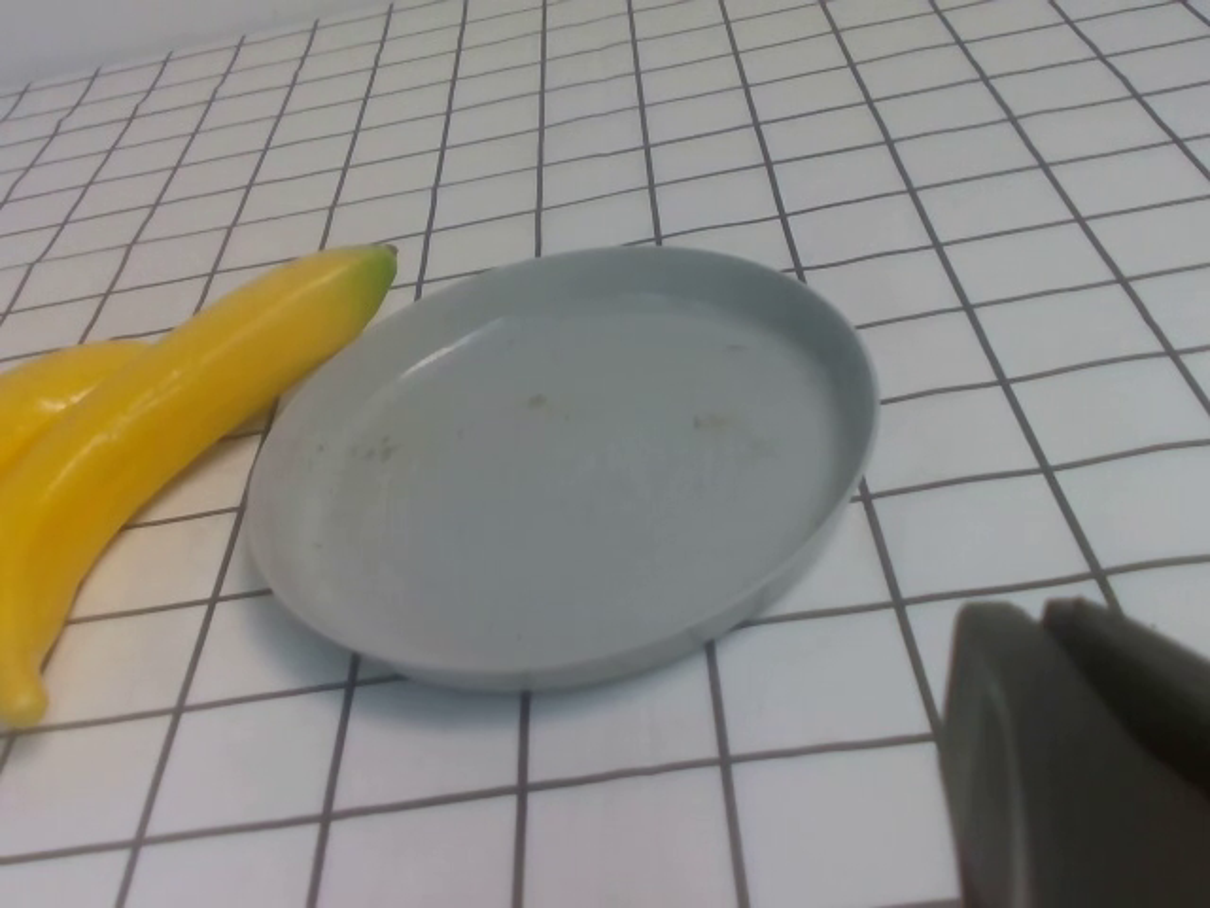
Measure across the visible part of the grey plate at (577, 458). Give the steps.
True span ≈ 17.8 cm
Edges: (252, 544), (876, 397)
Span in the image = √((876 − 252)² + (544 − 397)²) = 641 px
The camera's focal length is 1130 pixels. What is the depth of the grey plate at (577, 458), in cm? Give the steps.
Distance from the camera = focal length × true span / span in the image = 1130 × 17.8 / 641 = 31.4 cm
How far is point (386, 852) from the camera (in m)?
0.26
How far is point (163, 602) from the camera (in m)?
0.33
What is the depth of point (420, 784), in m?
0.27
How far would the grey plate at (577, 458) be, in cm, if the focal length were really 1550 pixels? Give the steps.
Distance from the camera = focal length × true span / span in the image = 1550 × 17.8 / 641 = 43.0 cm
